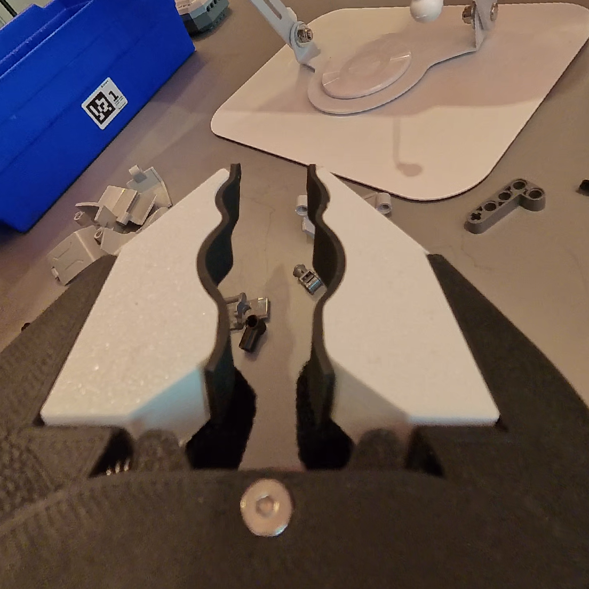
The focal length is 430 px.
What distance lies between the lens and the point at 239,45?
394 mm

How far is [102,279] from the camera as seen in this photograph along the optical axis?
86 mm

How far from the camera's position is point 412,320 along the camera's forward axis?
8.2cm

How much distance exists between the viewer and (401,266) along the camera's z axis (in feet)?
0.305

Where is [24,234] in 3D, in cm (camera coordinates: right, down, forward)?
(-23.2, -5.4, 35.5)

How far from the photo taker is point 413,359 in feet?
0.249

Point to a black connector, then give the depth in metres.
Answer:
(252, 321), 0.210 metres

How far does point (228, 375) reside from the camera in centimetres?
8.4

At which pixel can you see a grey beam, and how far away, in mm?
(506, 204), 186 mm

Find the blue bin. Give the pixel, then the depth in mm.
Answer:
(26, 97), 301 mm

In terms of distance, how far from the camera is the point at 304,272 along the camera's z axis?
0.697 ft

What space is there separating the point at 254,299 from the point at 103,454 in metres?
0.157

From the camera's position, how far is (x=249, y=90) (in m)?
0.330

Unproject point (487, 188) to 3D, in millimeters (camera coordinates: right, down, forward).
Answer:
(91, -52, 202)
